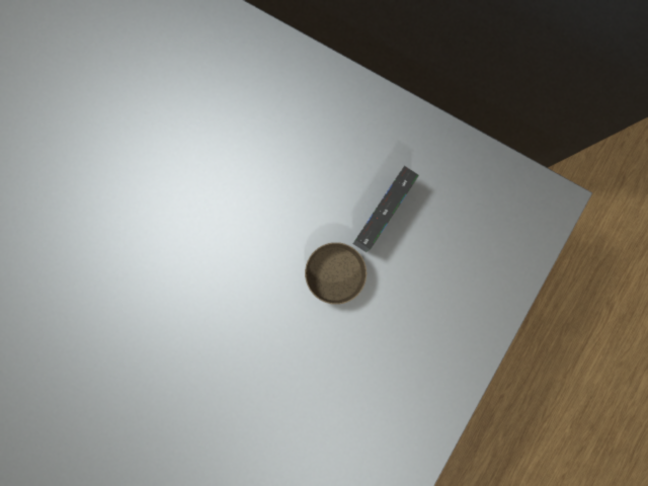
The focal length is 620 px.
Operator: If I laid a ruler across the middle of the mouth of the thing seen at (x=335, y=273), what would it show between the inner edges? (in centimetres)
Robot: 10.0
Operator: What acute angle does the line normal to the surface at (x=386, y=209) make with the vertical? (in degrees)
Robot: 0
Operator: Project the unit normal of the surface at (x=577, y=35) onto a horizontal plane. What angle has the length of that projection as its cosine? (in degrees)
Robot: 0
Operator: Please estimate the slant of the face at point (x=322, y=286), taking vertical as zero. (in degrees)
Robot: 90
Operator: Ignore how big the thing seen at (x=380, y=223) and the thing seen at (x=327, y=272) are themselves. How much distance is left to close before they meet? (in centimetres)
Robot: 1.0
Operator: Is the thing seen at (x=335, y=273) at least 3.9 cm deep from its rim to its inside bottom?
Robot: yes
